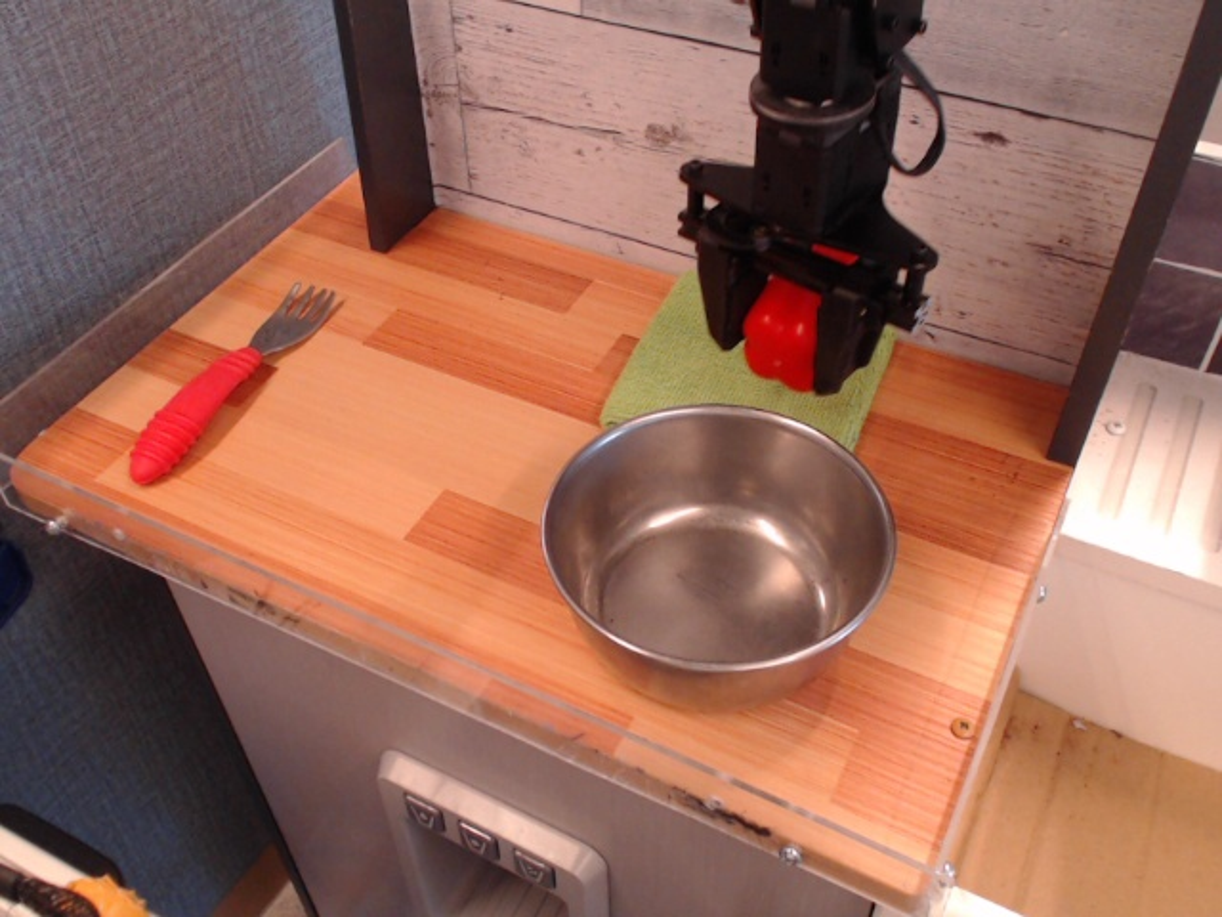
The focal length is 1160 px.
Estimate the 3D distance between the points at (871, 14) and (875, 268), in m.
0.089
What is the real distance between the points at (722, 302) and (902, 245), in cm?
7.6
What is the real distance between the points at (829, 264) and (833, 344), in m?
0.028
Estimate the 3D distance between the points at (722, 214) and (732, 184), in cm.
1.2
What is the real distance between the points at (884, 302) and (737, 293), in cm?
6.5
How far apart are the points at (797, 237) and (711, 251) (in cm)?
3.9
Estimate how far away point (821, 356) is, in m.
0.421
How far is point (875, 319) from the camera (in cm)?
41.0
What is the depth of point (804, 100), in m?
0.364
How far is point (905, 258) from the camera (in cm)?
38.3
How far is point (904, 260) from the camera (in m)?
0.382
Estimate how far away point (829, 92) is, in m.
0.358
